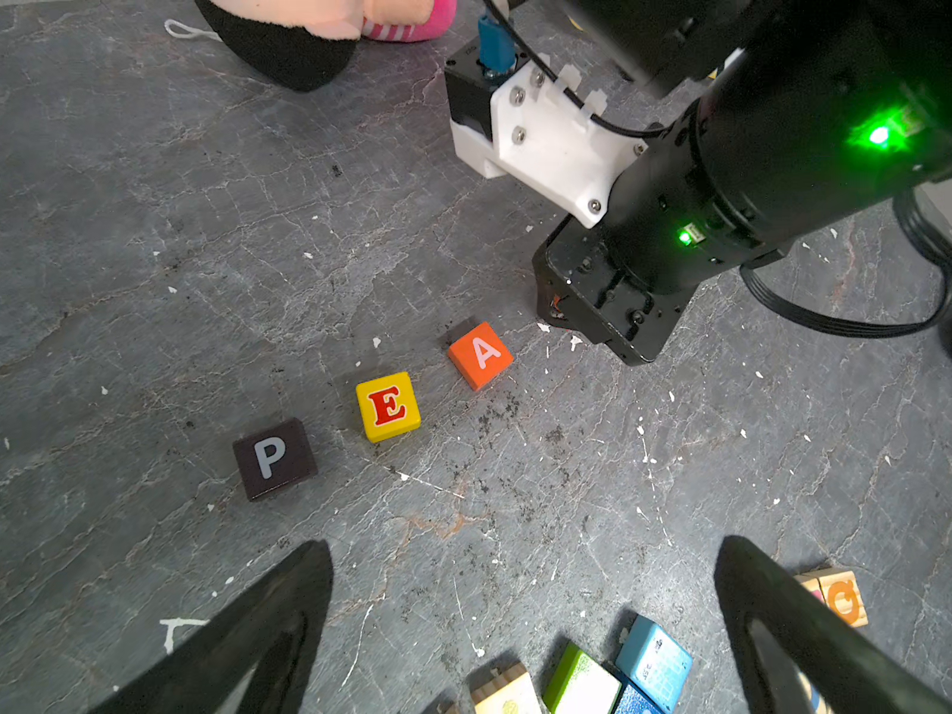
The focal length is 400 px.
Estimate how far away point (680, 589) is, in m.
0.246
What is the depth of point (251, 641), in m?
0.070
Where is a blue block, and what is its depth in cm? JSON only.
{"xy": [654, 660], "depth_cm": 21.2}
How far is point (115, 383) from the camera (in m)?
0.207
